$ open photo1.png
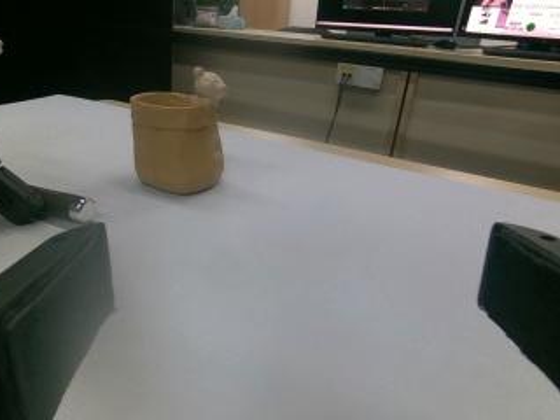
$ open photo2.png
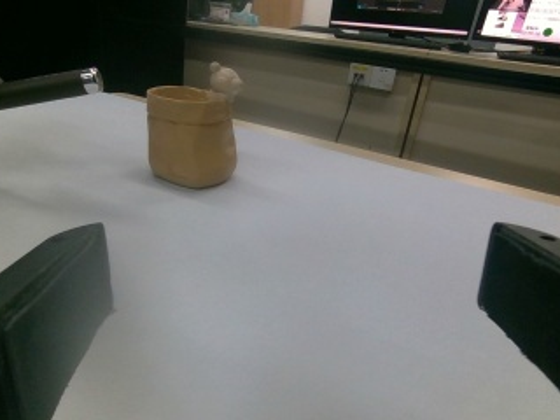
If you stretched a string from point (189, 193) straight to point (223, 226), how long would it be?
~0.063 m.
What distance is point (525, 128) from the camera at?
~1.325 m.
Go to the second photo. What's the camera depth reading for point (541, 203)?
~0.395 m.
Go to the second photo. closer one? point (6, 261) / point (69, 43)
Point (6, 261).
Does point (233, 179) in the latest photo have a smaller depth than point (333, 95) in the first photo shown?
Yes.
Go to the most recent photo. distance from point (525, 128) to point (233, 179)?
~1.319 m.
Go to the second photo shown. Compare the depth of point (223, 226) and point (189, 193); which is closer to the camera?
Point (223, 226).
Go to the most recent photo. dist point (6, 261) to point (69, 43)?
~1.146 m.
